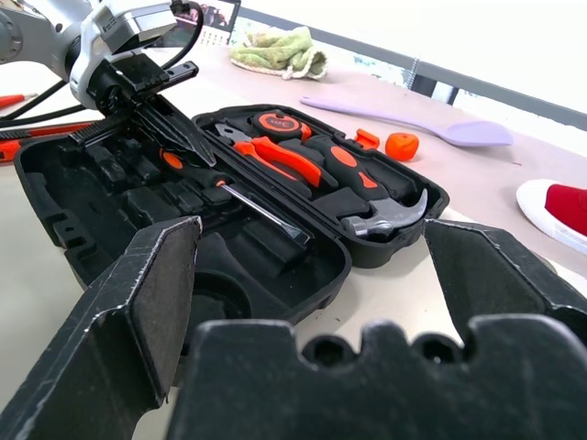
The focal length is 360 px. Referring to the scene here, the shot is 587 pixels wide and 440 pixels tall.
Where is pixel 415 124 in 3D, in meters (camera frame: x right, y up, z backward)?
(0.197, 0.142, -0.565)

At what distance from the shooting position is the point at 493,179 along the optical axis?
0.448 meters

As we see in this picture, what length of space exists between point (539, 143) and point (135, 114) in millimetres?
648

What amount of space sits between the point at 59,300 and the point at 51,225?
0.154ft

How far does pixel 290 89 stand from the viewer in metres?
0.595

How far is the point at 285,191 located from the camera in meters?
0.279

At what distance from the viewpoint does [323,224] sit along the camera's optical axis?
259 mm

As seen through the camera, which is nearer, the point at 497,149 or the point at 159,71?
the point at 159,71

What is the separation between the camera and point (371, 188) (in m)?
0.308

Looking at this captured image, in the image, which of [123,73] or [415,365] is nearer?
[415,365]

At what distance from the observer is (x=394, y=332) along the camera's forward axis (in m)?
0.054

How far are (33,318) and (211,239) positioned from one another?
103mm

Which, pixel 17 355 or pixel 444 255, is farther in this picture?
pixel 17 355

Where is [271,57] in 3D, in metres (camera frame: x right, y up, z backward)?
(-0.030, 0.282, -0.646)

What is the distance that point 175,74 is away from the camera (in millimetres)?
285

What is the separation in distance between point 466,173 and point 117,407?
1.535 ft

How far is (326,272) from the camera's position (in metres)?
0.240

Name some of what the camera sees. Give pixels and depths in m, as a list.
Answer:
- stowed screwdriver (261,211): 0.262 m
